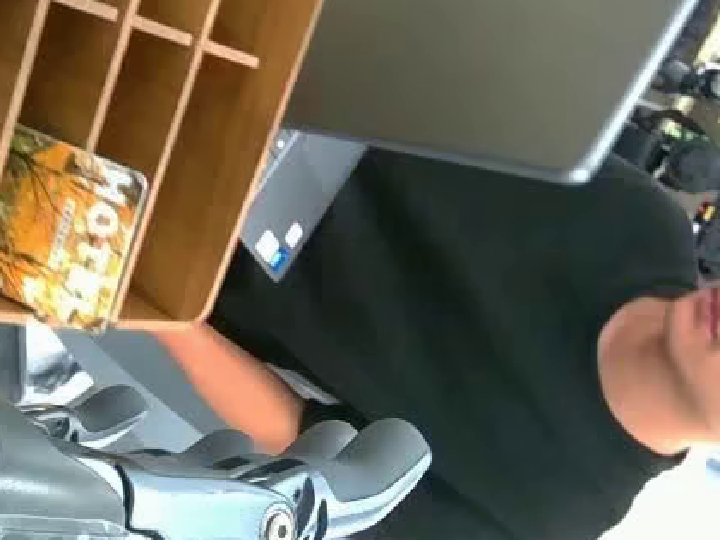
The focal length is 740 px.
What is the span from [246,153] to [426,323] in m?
0.560

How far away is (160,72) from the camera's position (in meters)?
0.223

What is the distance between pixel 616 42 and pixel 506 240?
1.957ft

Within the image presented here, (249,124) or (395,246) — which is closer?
(249,124)

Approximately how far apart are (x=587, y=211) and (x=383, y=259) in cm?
20.8

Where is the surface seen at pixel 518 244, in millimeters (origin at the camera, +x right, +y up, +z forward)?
(155, 26, 787)

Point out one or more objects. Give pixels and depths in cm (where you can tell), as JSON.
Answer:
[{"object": "wooden organizer", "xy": [16, 26]}, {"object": "orange card", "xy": [59, 223], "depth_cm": 21.2}]

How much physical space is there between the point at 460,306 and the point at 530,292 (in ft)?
0.223

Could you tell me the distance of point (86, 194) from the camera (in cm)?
21.0

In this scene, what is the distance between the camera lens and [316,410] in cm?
81.5

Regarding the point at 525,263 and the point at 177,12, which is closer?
the point at 177,12

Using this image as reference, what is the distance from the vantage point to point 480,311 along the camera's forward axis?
2.538 ft

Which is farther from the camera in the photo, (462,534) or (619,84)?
(462,534)

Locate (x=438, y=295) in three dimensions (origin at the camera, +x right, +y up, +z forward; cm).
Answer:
(7.6, -2.6, 79.0)

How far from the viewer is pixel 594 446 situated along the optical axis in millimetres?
739

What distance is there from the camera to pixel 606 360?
73.7cm

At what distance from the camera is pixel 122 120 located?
0.231m

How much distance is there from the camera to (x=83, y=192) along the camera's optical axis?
0.688ft
